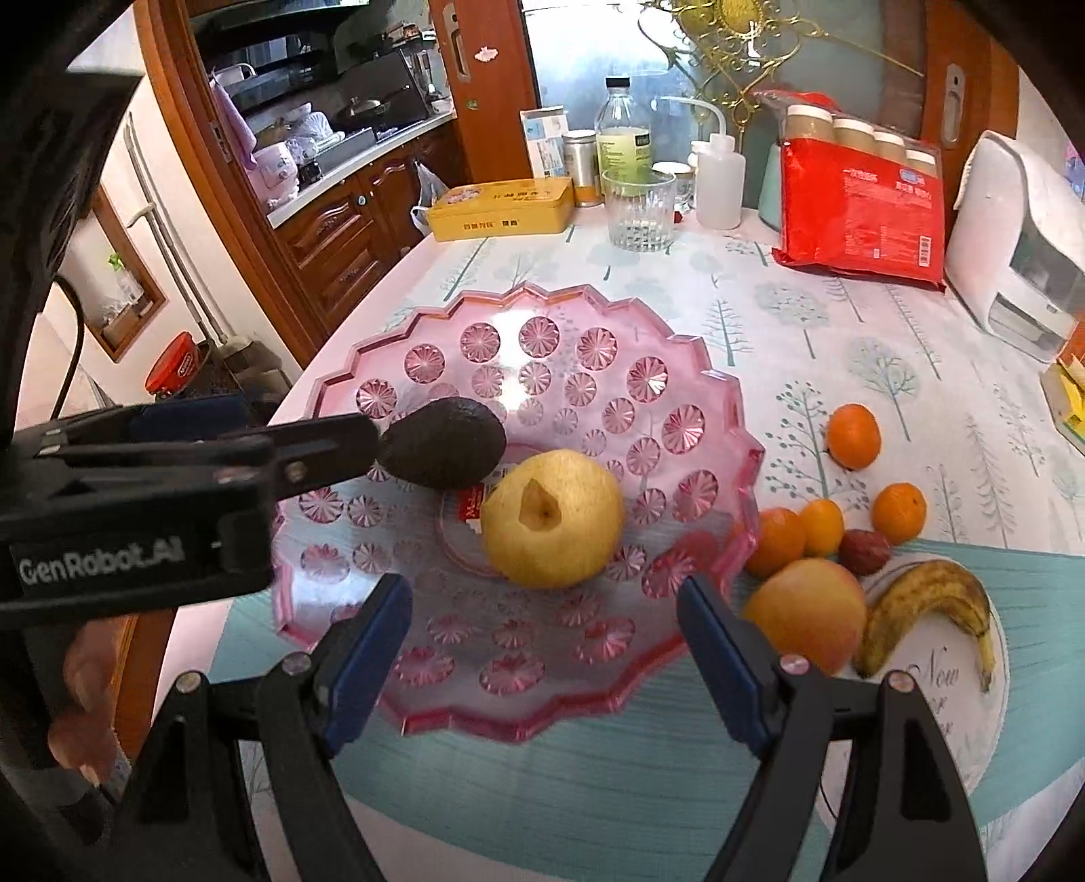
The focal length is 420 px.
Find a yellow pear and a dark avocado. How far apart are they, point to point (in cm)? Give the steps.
Yellow pear: pixel (553, 520), depth: about 19.0 cm
Dark avocado: pixel (445, 443), depth: about 23.4 cm
Offset in the image plane: about 7.2 cm
Depth offset = 23.4 - 19.0 = 4.4 cm
Straight-line distance = sqrt(offset in the image plane^2 + depth offset^2) = sqrt(7.2^2 + 4.4^2) = 8.4 cm
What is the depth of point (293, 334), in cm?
101.7
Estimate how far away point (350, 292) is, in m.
1.245
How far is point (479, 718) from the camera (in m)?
0.134
